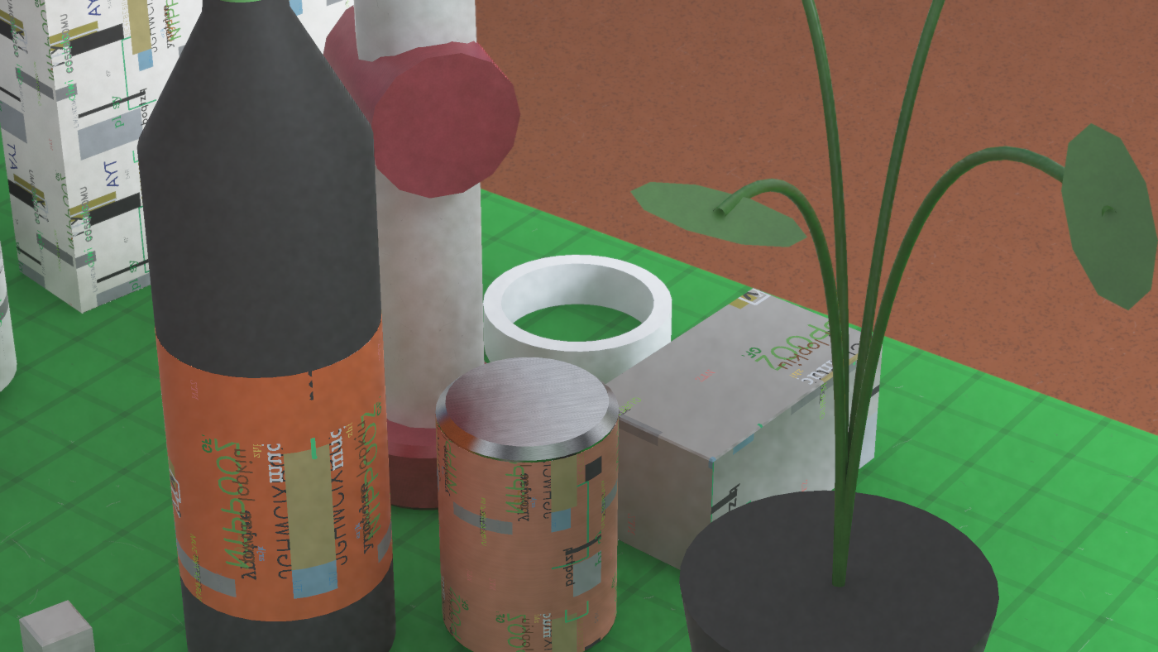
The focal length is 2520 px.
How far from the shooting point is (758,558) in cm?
93.5

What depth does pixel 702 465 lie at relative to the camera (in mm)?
1064

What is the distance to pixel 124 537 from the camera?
112.2cm

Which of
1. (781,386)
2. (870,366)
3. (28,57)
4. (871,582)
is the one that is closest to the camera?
(870,366)

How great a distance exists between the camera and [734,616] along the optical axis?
0.904 metres

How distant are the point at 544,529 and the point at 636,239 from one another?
1687 millimetres

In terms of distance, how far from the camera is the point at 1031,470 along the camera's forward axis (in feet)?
3.832

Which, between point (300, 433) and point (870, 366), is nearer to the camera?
point (870, 366)

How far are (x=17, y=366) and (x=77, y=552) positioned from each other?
0.164m

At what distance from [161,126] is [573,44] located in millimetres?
2199

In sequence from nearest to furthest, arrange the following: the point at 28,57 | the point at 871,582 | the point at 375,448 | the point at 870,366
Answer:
the point at 870,366, the point at 871,582, the point at 375,448, the point at 28,57

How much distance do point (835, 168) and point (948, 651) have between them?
0.178 m

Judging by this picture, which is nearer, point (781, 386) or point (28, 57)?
point (781, 386)

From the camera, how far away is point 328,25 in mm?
1327

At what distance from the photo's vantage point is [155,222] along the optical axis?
933mm

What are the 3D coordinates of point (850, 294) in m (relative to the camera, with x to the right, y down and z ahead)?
(0.278, -0.033, 2.584)

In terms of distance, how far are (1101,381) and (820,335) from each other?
1358mm

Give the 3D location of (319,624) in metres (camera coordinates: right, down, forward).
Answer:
(-0.104, 0.120, 1.012)

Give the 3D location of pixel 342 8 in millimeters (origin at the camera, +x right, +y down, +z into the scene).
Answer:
(-125, -167, 1329)

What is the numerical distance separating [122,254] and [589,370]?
25.6cm

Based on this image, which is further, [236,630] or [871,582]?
[236,630]

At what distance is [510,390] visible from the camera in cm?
102.2

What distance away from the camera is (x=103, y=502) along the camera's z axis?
1.145 m
